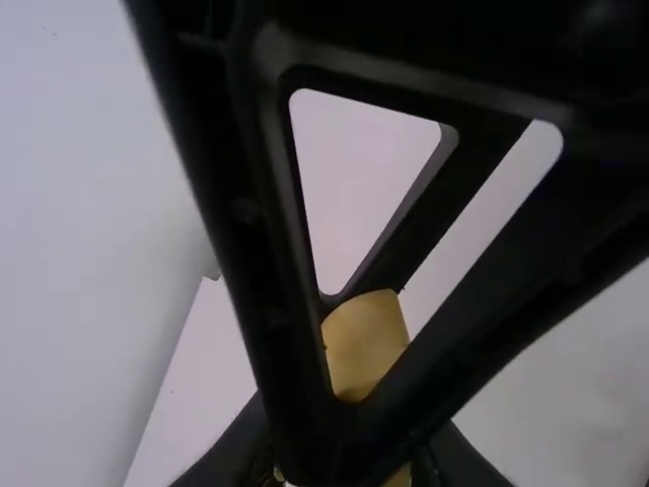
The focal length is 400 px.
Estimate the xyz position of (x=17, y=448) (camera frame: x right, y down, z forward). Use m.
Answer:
(-0.289, 0.184, 0.360)

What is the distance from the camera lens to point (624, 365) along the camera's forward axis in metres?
0.201

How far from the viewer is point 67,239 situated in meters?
0.353

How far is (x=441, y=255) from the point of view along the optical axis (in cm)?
27.8

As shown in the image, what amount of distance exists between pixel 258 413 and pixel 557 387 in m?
0.204

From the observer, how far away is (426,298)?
275 mm

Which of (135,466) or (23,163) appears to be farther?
(135,466)

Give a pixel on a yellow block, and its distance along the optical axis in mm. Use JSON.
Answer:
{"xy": [364, 345], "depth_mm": 76}

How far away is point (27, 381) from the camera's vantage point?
0.355 m

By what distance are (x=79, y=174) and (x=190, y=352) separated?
0.201 metres

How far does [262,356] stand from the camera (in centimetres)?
4.8

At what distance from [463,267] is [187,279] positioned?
0.313 meters

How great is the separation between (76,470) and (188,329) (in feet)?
0.583

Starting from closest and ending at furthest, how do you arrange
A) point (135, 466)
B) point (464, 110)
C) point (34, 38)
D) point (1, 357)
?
point (464, 110) → point (34, 38) → point (1, 357) → point (135, 466)

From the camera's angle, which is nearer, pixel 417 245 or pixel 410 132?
pixel 417 245

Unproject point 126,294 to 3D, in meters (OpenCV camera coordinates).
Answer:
(-0.212, 0.048, 0.402)

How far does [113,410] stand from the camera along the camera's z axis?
0.417m

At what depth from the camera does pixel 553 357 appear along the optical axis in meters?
0.220
